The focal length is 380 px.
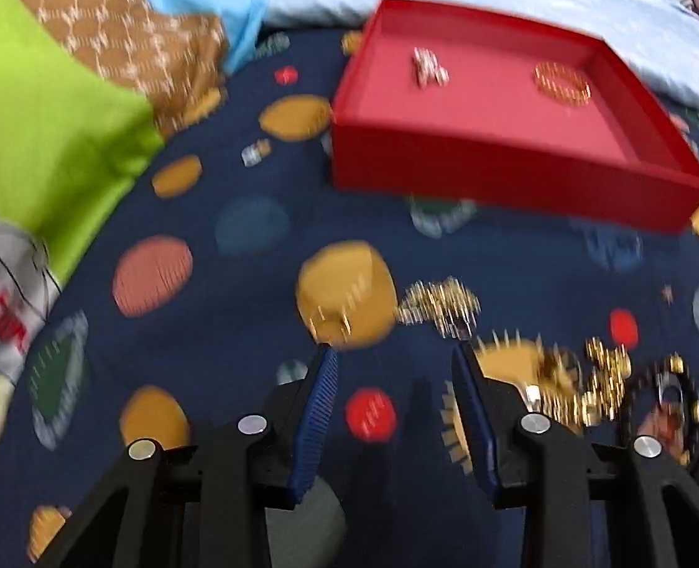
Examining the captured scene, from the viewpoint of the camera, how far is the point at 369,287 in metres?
0.18

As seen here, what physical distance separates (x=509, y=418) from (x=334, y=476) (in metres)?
0.09

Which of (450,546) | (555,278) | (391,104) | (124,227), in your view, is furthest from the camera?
(391,104)

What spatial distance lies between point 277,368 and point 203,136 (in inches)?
7.23

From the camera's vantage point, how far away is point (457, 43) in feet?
1.04

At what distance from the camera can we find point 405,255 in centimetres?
18.6

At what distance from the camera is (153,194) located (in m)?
0.22

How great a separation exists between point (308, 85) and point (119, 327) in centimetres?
22.9

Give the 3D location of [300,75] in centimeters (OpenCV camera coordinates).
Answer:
(-4.6, -17.6, 29.0)

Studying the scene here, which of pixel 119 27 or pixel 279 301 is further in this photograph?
pixel 119 27

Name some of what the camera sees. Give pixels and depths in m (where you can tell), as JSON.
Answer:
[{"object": "gold bangle", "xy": [561, 82]}, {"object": "monkey-print blanket", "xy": [19, 66]}, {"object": "black beaded bracelet", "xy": [665, 396]}, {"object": "red tray", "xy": [491, 153], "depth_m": 0.171}]

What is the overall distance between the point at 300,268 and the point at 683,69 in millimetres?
546

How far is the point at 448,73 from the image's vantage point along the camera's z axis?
11.06 inches

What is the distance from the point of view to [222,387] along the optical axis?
0.15m

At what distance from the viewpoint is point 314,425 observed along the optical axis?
0.10 metres

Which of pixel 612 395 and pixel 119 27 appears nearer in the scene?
pixel 612 395

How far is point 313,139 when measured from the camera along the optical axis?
0.24m

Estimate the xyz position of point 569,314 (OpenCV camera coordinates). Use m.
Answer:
(0.109, 0.017, 0.168)
